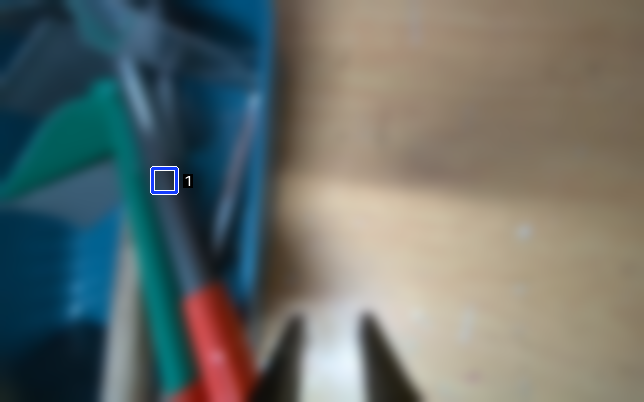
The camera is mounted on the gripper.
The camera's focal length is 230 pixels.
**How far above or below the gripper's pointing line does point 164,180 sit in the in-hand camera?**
3.7 centimeters up

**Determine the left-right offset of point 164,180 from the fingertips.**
9.9 centimeters to the left

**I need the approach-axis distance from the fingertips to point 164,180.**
about 6.3 centimeters

